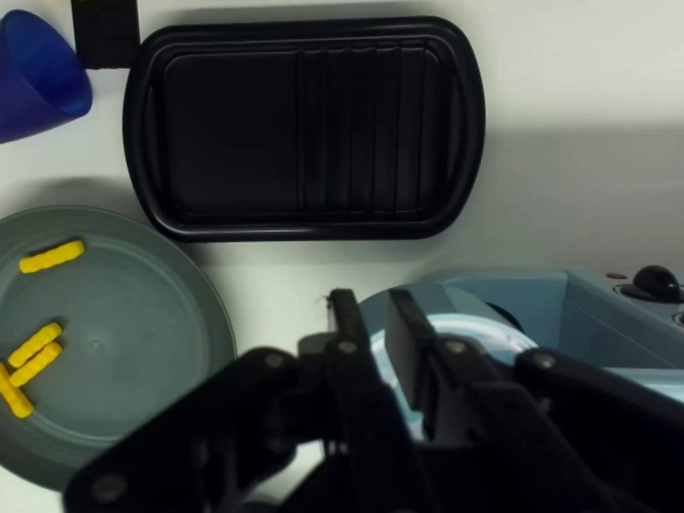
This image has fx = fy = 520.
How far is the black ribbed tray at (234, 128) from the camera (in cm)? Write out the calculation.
Real size ≈ 26.1 cm
Edge pixels: (122, 131), (484, 127)
Apparent size = √((484 − 122)² + (131 − 127)²) = 362 px
Depth = focal length × real size / apparent size = 520 × 26.1 / 362 = 37.5 cm
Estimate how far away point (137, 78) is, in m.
0.370
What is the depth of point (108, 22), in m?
0.382
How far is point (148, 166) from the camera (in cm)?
39.8
